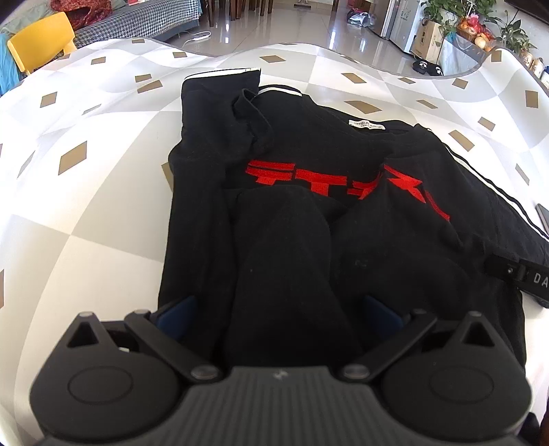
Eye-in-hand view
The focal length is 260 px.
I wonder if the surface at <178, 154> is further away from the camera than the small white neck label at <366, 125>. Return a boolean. False
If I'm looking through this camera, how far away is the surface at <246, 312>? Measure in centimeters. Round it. 13 centimeters
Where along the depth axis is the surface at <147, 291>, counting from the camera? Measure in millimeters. 158 millimeters
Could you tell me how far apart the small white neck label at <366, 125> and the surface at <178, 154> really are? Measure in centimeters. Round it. 22 centimeters
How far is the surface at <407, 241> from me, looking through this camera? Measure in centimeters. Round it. 17 centimeters
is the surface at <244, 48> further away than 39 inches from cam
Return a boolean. True
